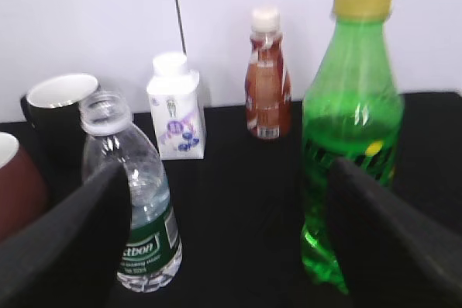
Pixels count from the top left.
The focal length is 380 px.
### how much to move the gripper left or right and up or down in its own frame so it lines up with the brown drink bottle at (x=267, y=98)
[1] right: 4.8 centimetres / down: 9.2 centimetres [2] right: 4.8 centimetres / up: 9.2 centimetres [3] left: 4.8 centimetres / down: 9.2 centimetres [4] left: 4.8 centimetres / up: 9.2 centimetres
[1] right: 4.8 centimetres / down: 9.2 centimetres

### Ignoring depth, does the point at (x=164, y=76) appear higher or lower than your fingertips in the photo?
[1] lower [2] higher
[2] higher

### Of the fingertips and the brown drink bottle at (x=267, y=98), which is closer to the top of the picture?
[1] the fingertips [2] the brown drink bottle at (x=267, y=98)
[2] the brown drink bottle at (x=267, y=98)

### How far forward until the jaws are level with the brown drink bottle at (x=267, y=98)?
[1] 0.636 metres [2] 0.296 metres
[2] 0.296 metres

